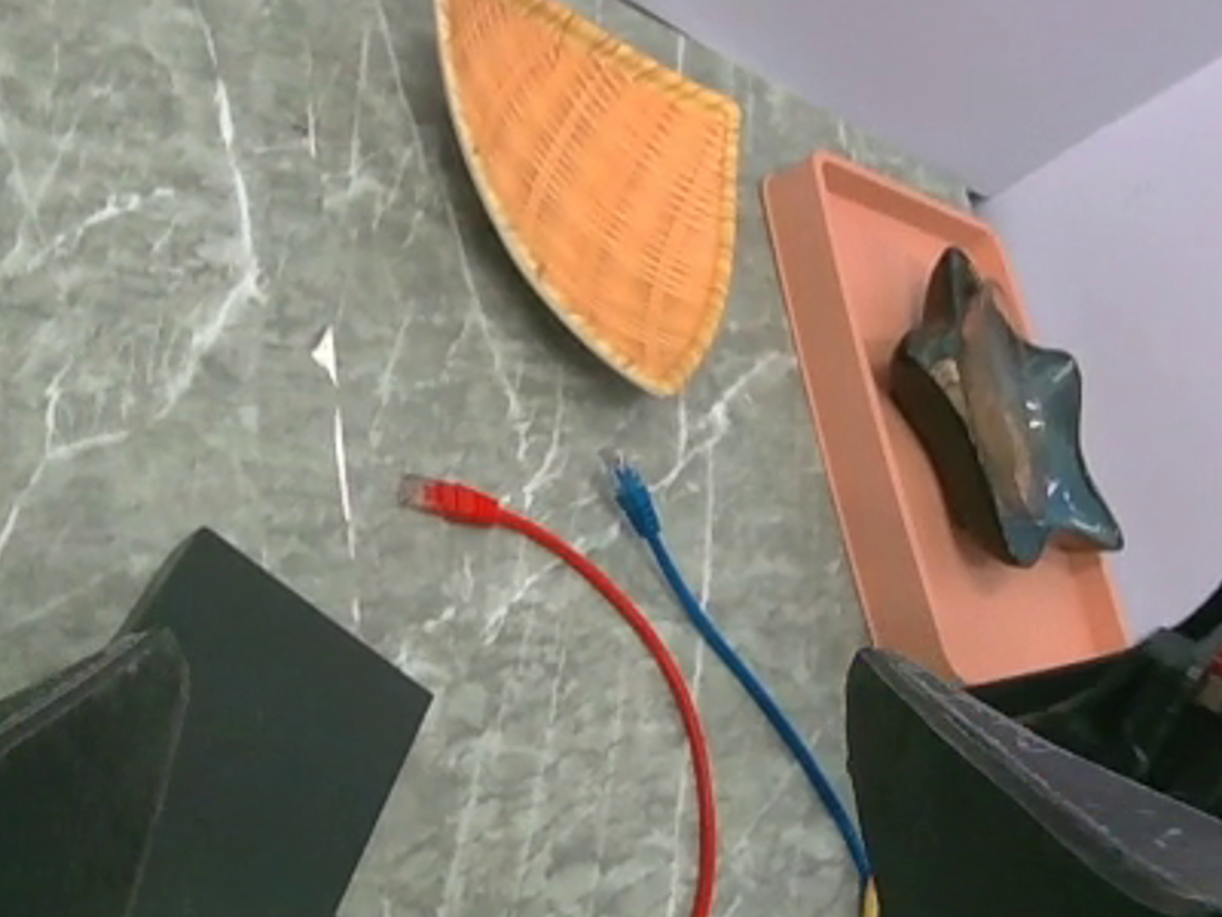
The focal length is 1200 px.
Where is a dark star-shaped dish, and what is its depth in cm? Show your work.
Location: (991, 401)
Edge pixels: (932, 277), (1064, 539)
Span in the image = √((1064 − 932)² + (539 − 277)²) = 293 px
Real span ≈ 18.0 cm
Depth = focal length × real span ÷ span in the image = 1200 × 18.0 ÷ 293 = 73.7 cm
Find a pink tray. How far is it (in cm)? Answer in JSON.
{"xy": [859, 239], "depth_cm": 76.1}
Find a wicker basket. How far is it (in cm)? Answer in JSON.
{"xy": [603, 157], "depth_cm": 62.3}
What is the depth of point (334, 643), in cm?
39.9
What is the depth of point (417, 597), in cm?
46.0
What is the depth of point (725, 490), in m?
0.607
